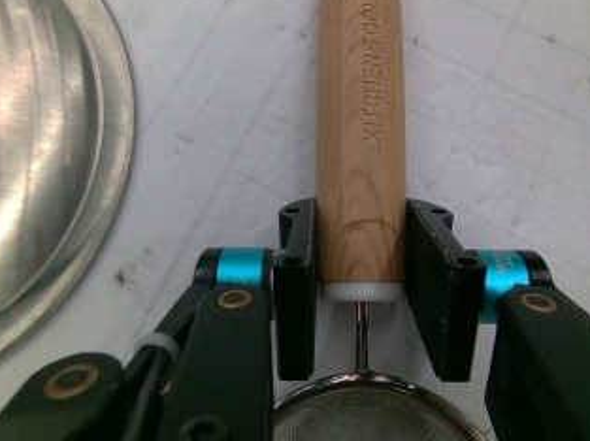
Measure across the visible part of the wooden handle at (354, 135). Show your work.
Actual span ≈ 2.0 cm
Edge pixels: (317, 135), (404, 135)
Span in the image = 404 − 317 = 87 px
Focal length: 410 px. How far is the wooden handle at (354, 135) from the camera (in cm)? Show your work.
Distance from the camera = focal length × actual span ÷ span in the image = 410 × 2.0 ÷ 87 = 9.4 cm
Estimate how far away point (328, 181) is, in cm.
9.2
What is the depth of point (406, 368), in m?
0.109
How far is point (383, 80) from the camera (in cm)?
9.4
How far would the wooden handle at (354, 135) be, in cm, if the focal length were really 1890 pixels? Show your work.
Distance from the camera = focal length × actual span ÷ span in the image = 1890 × 2.0 ÷ 87 = 43.4 cm
